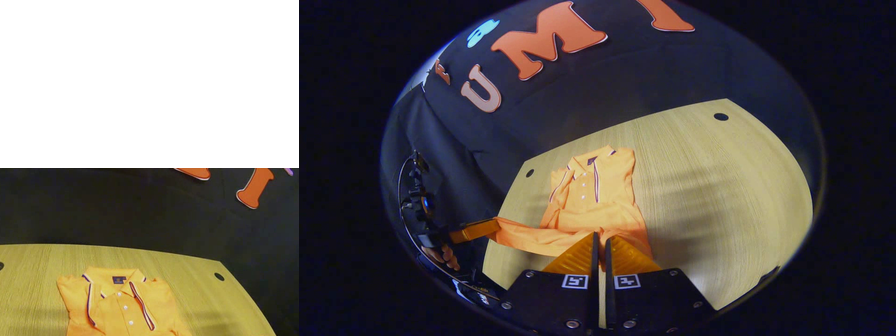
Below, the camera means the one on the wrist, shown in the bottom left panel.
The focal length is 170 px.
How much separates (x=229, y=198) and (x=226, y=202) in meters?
0.03

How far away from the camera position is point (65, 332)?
267mm

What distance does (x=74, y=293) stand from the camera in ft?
1.19

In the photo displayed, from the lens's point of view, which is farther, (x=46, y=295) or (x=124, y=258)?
(x=124, y=258)

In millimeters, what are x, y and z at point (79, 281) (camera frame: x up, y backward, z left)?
(-84, -408, 181)

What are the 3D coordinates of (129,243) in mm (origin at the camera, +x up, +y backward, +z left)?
(41, -678, 75)

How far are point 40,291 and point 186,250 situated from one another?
65.3 centimetres

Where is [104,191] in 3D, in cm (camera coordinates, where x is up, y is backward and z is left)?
(23.2, -51.5, 12.9)

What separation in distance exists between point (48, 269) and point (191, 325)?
44.9 centimetres

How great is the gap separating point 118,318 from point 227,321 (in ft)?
1.19

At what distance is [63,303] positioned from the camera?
33.5 centimetres

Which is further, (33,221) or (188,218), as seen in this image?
(188,218)

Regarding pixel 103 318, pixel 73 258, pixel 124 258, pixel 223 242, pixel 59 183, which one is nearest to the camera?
pixel 103 318

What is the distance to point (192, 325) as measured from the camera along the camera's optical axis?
408 mm

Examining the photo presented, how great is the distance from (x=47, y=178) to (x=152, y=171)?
1.072 ft

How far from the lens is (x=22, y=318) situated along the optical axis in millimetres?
252

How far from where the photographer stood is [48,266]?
1.447 feet

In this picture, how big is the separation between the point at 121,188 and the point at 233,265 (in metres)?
0.83

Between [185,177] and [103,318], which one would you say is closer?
[103,318]

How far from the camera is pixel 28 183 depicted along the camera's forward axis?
395 millimetres

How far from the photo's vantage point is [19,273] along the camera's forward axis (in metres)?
0.37

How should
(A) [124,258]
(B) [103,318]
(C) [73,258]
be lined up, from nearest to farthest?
(B) [103,318], (C) [73,258], (A) [124,258]

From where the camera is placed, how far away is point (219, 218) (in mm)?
712
